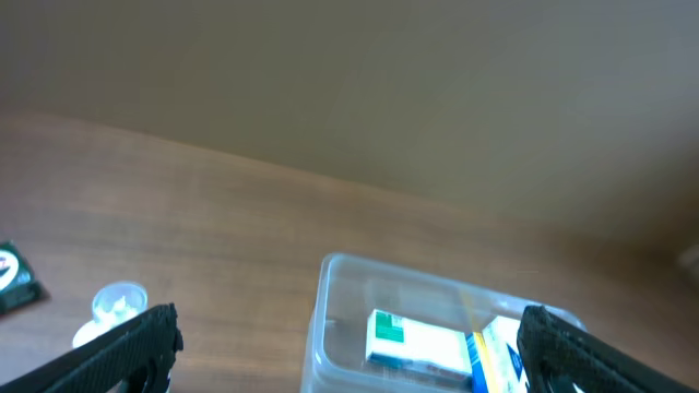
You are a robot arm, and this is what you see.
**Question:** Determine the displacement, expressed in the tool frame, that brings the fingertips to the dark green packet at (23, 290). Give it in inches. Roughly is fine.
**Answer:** Shift 12 inches left, 6 inches down and 7 inches forward.

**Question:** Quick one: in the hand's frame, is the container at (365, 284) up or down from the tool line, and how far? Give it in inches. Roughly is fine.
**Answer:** The up/down offset of the container at (365, 284) from the tool axis, in gripper coordinates, is 7 inches down.

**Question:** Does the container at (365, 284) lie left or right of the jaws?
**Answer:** From what I can see, right.

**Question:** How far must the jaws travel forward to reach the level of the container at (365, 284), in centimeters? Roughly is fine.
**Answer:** It's 24 centimeters.

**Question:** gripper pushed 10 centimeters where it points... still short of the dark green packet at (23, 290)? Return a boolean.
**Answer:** True

